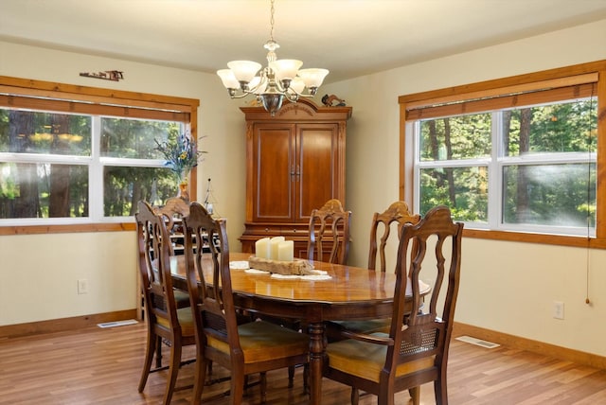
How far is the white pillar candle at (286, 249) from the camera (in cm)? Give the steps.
Endpoints: (285, 240), (285, 261)
Actual span ~ 12.0 cm
Span in pixels = 261 - 240 = 21 px
Focal length ~ 540 px
Distance from the camera = focal length * actual span / span in pixels = 540 * 12.0 / 21 = 308.6 cm
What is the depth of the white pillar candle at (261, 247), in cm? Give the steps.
Endpoints: (262, 238), (262, 258)
Actual span ~ 12.0 cm
Span in pixels = 258 - 238 = 20 px
Distance from the camera = focal length * actual span / span in pixels = 540 * 12.0 / 20 = 324.0 cm
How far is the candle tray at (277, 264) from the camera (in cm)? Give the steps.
Endpoints: (248, 264), (313, 268)
Actual span ~ 36.0 cm
Span in pixels = sqrt((313 - 248)**2 + (268 - 264)**2) = 65 px
Distance from the camera = focal length * actual span / span in pixels = 540 * 36.0 / 65 = 299.1 cm
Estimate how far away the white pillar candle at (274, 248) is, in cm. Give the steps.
Endpoints: (279, 236), (271, 259)
Actual span ~ 14.4 cm
Span in pixels = sqrt((279 - 271)**2 + (259 - 236)**2) = 24 px
Distance from the camera = focal length * actual span / span in pixels = 540 * 14.4 / 24 = 324.0 cm
